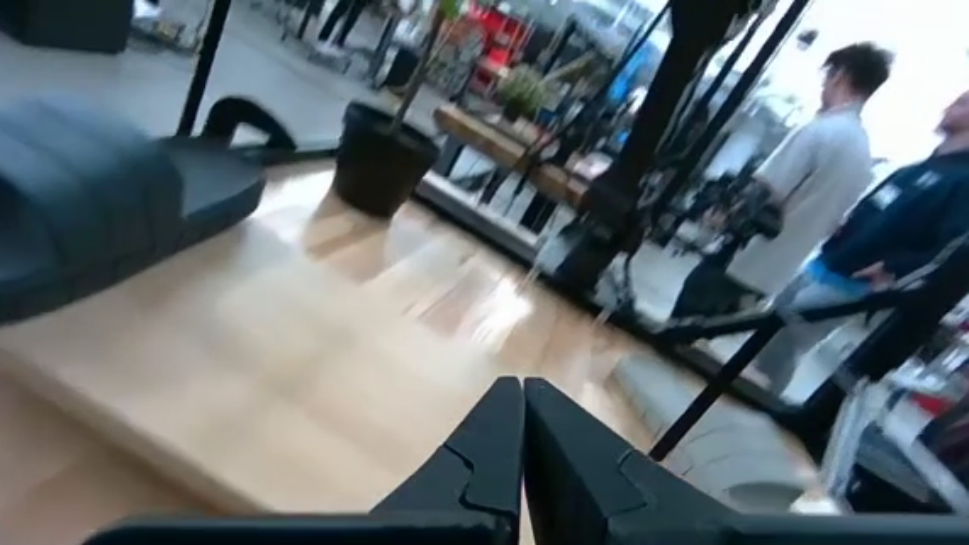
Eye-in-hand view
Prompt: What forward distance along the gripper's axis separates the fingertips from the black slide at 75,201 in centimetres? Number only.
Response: 13.3

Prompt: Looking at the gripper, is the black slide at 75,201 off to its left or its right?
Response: left

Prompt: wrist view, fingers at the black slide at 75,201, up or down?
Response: up

